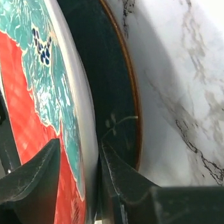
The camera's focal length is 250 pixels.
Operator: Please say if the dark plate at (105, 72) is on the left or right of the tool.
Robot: Right, judging by the image.
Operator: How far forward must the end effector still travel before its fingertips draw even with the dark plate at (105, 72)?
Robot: Looks like 1.6 in.
